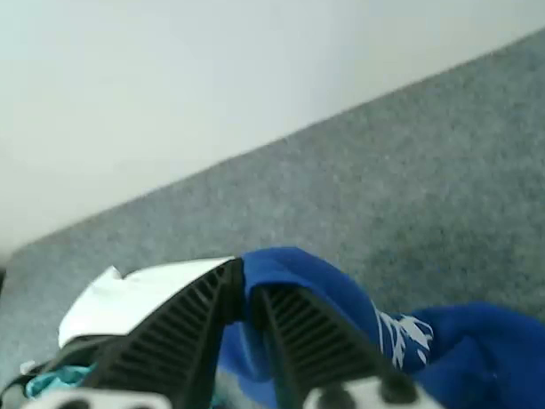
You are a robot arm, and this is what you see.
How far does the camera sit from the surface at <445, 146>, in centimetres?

~44.8 centimetres.

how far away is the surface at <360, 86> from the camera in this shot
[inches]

~20.1 inches.

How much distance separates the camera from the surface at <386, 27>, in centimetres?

~45.9 centimetres.

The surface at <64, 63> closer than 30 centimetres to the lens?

No.

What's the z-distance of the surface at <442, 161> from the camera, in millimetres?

~439 millimetres.

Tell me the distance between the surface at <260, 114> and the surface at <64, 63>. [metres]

~0.228 metres.

